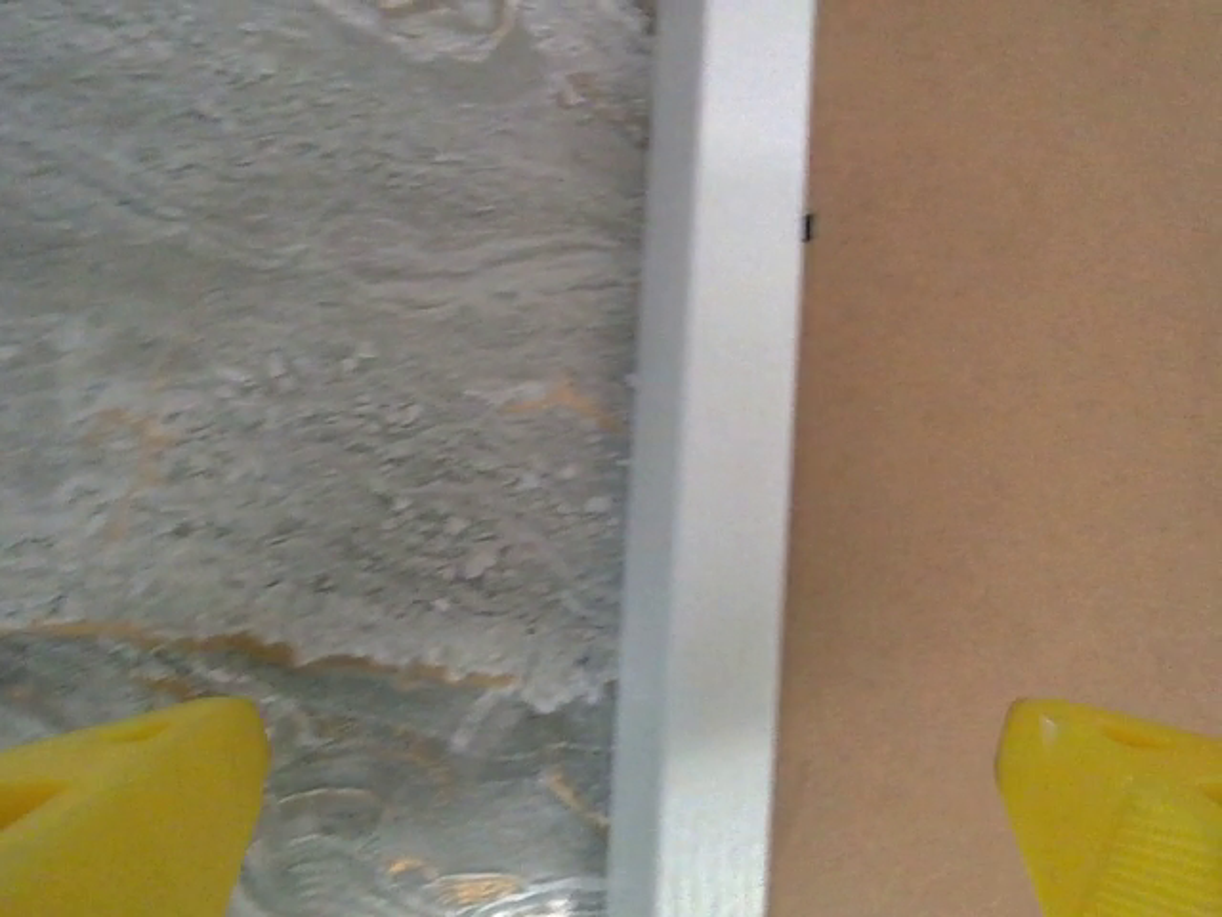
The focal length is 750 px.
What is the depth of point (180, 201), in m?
0.114
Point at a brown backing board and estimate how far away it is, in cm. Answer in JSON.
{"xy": [1007, 495], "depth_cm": 15.7}
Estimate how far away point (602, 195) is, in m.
0.133
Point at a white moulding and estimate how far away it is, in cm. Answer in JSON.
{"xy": [732, 58], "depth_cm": 11.3}
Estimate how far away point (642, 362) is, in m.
0.129
